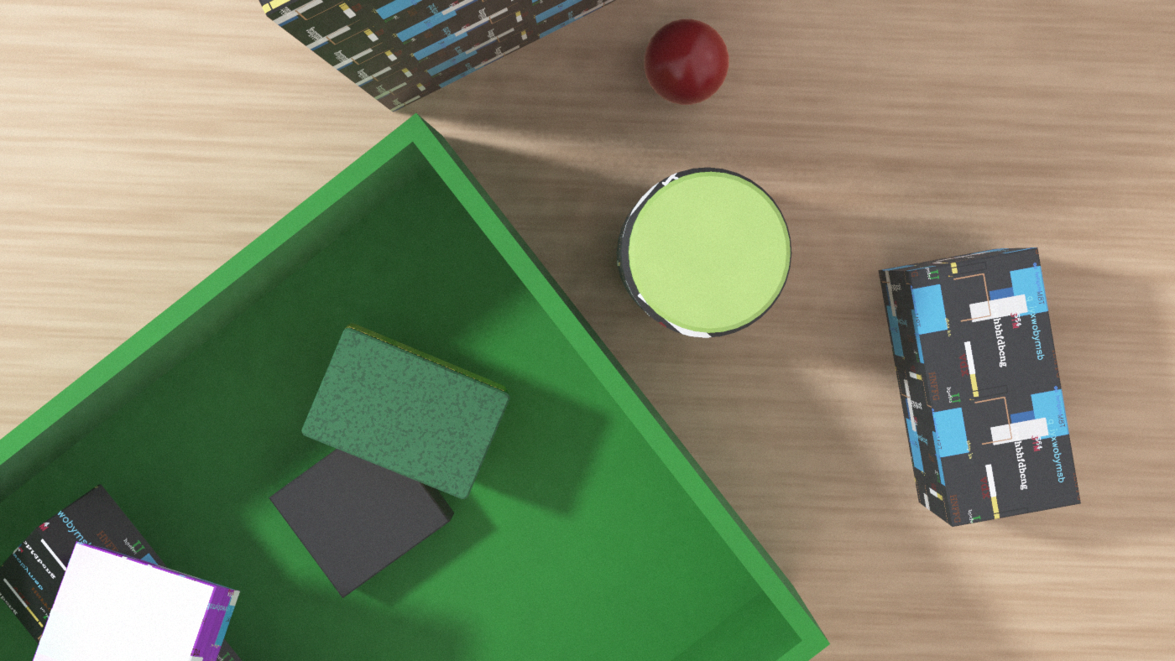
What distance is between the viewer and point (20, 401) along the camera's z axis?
2.588ft

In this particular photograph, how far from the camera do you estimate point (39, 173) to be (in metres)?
0.783

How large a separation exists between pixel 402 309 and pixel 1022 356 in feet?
1.023

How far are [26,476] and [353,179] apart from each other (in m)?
0.251

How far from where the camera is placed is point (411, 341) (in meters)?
0.784

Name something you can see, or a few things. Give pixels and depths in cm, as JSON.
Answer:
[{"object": "ball", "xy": [686, 61], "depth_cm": 73.8}, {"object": "box", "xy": [980, 385], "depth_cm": 71.4}]

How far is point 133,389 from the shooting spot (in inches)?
29.65

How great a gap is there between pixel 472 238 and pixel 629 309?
9.0 centimetres

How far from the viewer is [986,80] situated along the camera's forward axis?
30.75 inches

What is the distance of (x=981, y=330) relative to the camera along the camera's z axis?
71.2 cm

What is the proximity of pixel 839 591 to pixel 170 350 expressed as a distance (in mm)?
364

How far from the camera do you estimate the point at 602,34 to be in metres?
0.780

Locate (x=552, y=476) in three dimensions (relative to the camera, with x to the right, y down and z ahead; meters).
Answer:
(-0.018, 0.076, 0.788)

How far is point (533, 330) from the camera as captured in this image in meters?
0.784

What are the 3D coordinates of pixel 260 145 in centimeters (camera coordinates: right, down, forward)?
(-17.0, -9.6, 78.3)

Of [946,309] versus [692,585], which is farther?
[692,585]

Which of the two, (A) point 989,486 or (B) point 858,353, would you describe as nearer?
(A) point 989,486
